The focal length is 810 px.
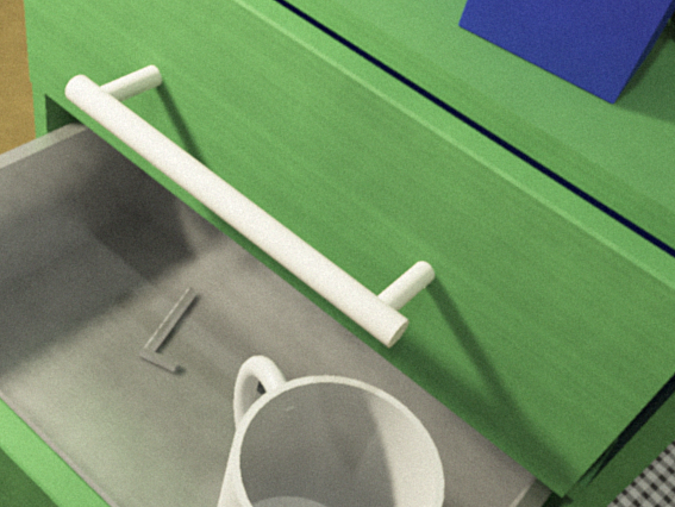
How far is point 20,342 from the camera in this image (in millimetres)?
425

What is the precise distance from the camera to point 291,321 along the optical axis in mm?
460

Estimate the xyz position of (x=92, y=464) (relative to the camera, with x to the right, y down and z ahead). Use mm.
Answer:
(-118, 102, 386)

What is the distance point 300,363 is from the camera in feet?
1.494

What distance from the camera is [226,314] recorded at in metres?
0.468

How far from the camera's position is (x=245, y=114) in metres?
0.303

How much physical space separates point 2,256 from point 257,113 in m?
0.206

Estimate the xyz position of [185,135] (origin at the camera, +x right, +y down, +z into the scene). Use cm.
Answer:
(-6.2, -4.8, 33.3)

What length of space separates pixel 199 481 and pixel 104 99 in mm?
192

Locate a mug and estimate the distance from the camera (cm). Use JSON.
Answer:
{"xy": [322, 501], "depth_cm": 39.2}

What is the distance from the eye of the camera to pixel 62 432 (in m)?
0.394

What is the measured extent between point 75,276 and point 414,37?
27.8 cm

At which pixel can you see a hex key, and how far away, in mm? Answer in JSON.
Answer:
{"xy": [164, 331], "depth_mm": 444}

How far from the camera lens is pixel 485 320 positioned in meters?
0.276

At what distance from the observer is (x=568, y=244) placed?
0.789 feet

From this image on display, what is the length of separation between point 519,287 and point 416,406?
0.180 m
